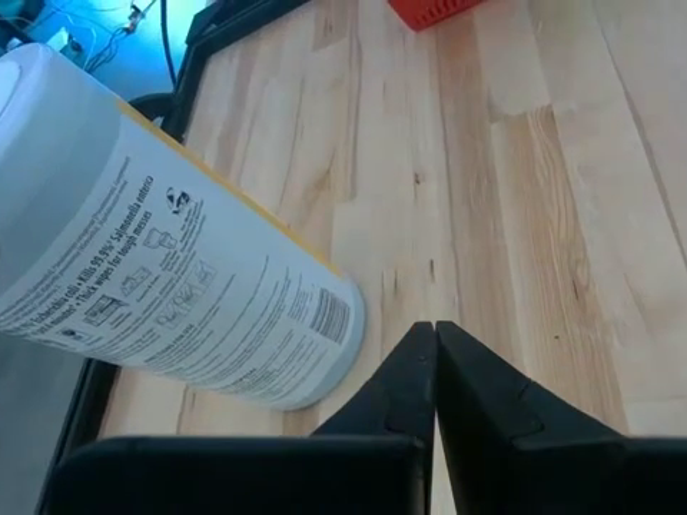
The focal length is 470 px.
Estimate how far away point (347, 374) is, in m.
0.292
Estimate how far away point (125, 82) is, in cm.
312.3
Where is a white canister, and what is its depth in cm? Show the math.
Location: (150, 258)
Edge pixels: (59, 348), (202, 165)
Span in pixels = sqrt((202 - 59)**2 + (348 - 165)**2) = 232 px
Actual span ~ 9.1 cm
Distance from the camera = focal length * actual span / span in pixels = 470 * 9.1 / 232 = 18.4 cm
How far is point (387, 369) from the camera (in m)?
0.078
